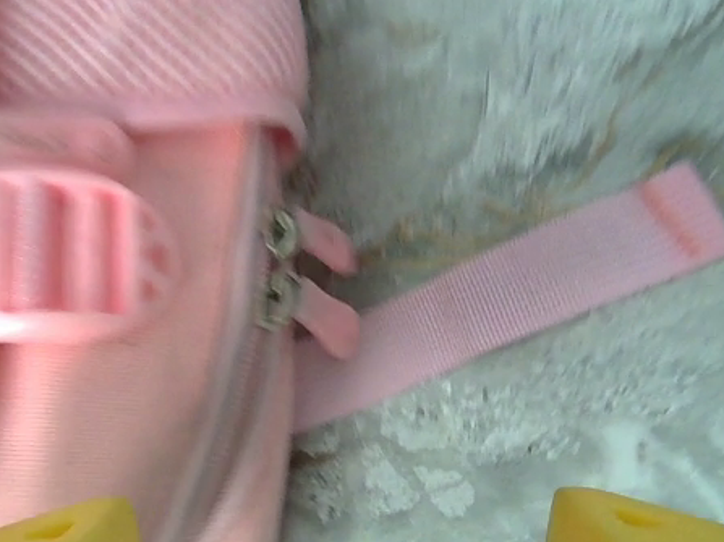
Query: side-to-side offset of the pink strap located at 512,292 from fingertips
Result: Right by 1.9 inches
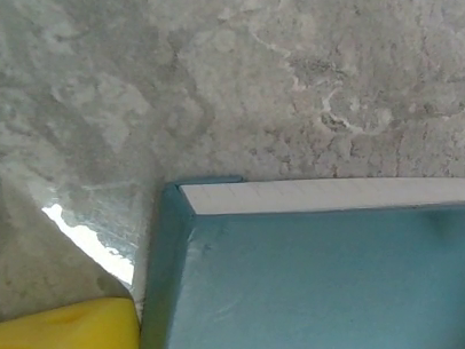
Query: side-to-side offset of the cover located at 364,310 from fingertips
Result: Right by 0.5 inches
